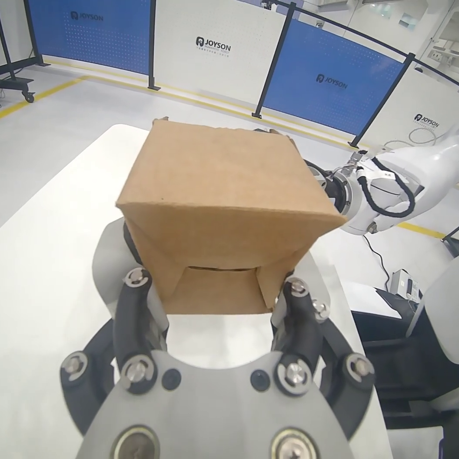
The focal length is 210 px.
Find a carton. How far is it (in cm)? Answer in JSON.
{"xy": [221, 196], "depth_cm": 7.0}
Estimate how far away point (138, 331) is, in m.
0.070
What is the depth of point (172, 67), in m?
2.481
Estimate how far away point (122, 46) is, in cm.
235.3
